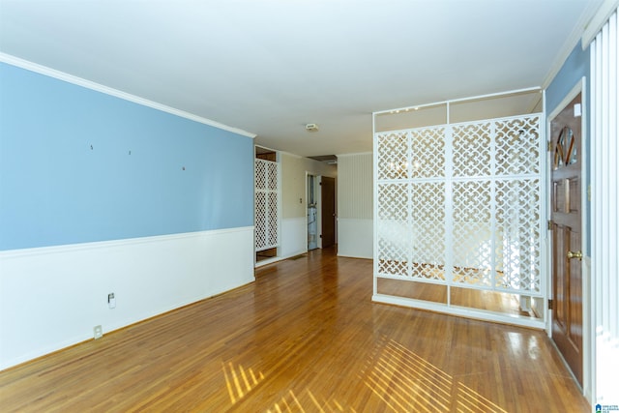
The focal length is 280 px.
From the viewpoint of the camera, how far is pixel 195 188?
12.6ft

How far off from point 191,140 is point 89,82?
125 cm

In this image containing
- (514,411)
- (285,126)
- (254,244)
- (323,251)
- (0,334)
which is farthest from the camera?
(323,251)

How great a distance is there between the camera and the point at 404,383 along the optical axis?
2068 mm

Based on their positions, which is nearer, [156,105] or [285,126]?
[156,105]

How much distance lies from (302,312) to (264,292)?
3.26 feet

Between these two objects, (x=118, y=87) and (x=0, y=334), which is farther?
(x=118, y=87)

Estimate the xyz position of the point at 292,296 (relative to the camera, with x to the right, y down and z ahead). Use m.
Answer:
(-0.24, 1.27, 4.00)

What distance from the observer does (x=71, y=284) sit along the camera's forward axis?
2.62 meters

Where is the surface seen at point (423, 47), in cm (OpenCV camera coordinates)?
(87, -121, 217)

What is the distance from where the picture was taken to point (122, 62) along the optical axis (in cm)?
235

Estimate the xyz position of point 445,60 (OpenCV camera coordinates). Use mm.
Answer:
(1130, -1214, 2363)

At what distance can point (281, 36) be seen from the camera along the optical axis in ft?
6.53

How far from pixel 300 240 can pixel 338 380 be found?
510 cm

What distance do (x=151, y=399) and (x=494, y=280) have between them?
133 inches

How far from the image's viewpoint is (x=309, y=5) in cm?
168

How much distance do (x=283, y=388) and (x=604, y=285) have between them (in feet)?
6.87

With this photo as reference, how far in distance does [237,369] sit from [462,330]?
7.43 ft

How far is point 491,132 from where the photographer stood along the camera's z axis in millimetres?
3156

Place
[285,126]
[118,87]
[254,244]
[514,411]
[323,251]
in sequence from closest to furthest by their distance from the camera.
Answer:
[514,411] < [118,87] < [285,126] < [254,244] < [323,251]

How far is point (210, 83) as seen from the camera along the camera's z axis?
2.78m

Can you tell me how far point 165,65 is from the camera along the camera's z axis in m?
2.40

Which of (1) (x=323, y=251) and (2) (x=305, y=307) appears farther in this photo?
(1) (x=323, y=251)
